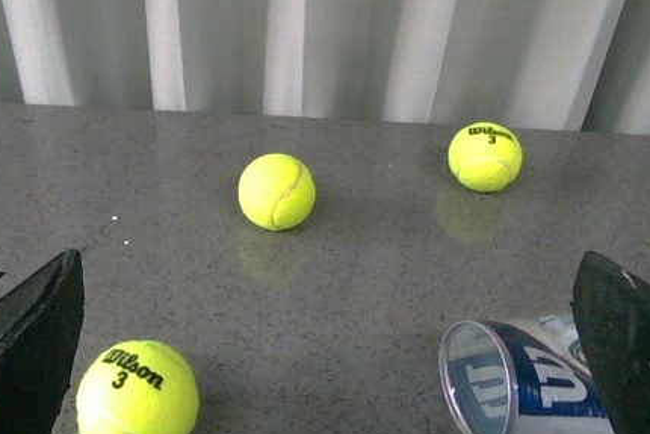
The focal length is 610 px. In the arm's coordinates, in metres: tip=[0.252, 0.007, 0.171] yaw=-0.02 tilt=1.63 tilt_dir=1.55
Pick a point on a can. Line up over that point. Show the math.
Can: at (517, 383)
Spot straight below the gripper: below the picture
Gap right in the picture ≈ 0.128 m
Gap up in the picture ≈ 0.144 m
Picture right, in the arm's axes = (cos(yaw), sin(yaw)) = (cos(-0.02), sin(-0.02)) = (1.000, -0.020)
Picture up, in the arm's axes = (-sin(yaw), cos(yaw)) = (0.020, 1.000)
Move = gap right * picture right + gap up * picture up = 0.128 * (1.000, -0.020) + 0.144 * (0.020, 1.000) = (0.131, 0.141) m
Target = tip + move = (0.252, 0.007) + (0.131, 0.141) = (0.383, 0.148) m
Length of the move = sqrt(0.131^2 + 0.141^2) = 0.192 m
Lined up to begin with (within 0.02 m)? 0.192 >= 0.02, so no
